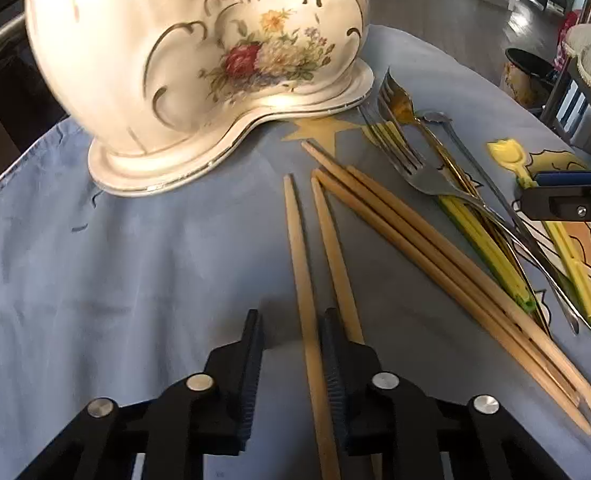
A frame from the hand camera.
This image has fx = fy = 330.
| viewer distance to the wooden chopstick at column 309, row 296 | 13.3 centimeters |
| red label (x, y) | not in frame |
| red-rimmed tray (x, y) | red-rimmed tray not found |
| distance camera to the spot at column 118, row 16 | 8.0 centimeters |
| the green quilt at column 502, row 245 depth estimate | green quilt not visible |
